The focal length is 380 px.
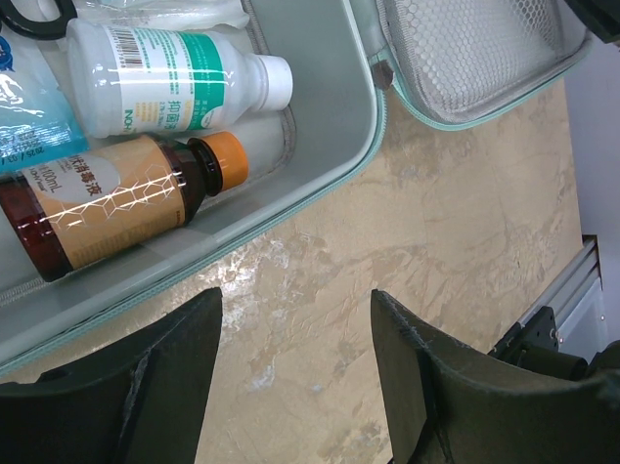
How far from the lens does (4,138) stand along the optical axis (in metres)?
0.155

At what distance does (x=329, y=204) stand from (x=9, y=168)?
0.181m

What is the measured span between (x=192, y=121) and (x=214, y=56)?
0.031 m

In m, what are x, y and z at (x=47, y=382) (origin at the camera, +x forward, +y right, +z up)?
(0.064, -0.044, -0.025)

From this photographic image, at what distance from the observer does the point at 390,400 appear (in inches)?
4.42

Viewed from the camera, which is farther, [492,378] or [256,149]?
[256,149]

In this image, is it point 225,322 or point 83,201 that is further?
point 225,322

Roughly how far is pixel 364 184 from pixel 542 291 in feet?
1.145

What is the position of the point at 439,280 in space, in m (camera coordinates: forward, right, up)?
(0.357, 0.122, -0.046)

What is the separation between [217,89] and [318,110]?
64 mm

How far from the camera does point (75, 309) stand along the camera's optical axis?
11.5 centimetres

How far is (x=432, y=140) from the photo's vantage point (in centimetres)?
34.6

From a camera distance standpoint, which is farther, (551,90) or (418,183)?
(551,90)

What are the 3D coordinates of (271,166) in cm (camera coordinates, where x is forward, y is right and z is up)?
(24.0, -2.4, 4.1)

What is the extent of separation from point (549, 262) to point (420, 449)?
0.515 m

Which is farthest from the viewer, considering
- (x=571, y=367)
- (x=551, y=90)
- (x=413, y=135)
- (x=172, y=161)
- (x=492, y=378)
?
(x=551, y=90)

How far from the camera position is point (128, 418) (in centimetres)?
7.3

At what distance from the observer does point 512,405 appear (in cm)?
4.5

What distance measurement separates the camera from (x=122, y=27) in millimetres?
153

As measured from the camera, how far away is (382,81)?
18.6 centimetres

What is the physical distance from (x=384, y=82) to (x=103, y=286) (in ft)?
0.497

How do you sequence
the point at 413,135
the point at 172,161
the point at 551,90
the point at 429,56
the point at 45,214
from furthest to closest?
the point at 551,90 → the point at 413,135 → the point at 429,56 → the point at 172,161 → the point at 45,214

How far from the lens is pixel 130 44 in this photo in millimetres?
150
